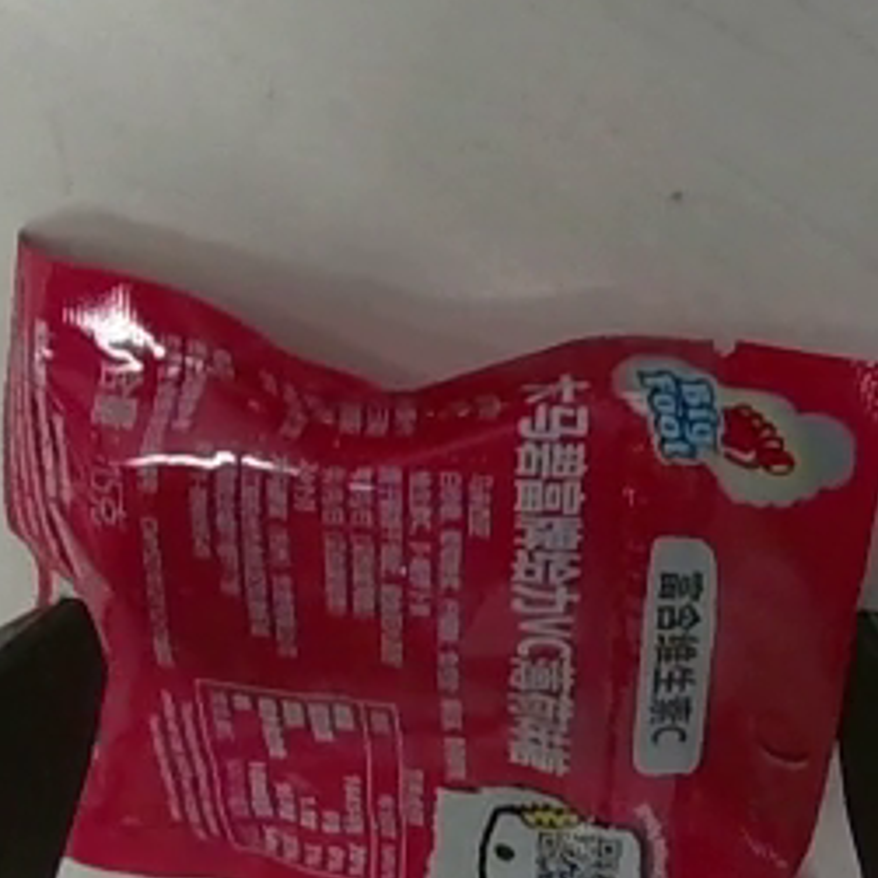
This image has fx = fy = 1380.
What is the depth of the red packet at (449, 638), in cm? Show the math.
True span ≈ 8.8 cm
Edges: (38, 565), (844, 709)
Apparent span = √((844 − 38)² + (709 − 565)²) = 819 px
Depth = focal length × true span / apparent span = 1380 × 8.8 / 819 = 14.8 cm
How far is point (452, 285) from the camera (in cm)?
14.5
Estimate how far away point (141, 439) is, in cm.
13.9
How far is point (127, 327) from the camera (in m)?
0.140
